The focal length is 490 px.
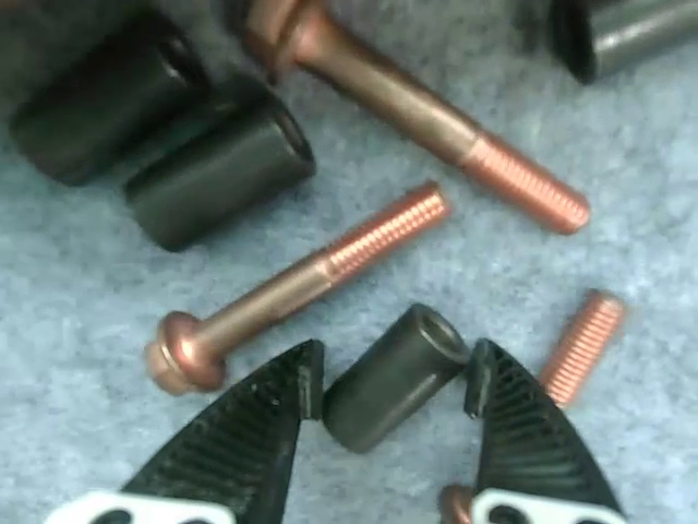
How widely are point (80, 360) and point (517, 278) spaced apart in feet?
0.35

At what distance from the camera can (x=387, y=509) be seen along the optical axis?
137 mm

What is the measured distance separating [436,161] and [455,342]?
3.9 centimetres

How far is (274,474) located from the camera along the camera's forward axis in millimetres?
85

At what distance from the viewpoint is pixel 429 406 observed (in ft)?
0.40

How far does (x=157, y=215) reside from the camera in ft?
0.30

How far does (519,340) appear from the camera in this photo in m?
0.11

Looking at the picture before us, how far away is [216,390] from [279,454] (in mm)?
33

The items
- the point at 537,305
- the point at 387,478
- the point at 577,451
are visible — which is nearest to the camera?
the point at 577,451

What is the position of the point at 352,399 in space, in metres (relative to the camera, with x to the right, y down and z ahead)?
(-0.002, 0.031, 0.110)

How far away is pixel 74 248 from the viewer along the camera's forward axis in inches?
4.41

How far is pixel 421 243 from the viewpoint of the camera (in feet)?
0.35

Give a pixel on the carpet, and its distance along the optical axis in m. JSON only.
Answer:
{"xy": [65, 328], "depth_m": 0.120}

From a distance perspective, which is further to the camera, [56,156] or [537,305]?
[537,305]

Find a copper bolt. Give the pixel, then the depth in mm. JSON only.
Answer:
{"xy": [296, 290], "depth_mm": 103}

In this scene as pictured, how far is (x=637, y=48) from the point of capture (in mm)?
79

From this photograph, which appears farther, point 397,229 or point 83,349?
point 83,349

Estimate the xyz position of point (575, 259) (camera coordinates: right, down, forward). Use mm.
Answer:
(46, -1, 106)

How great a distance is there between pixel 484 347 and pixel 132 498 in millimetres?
73
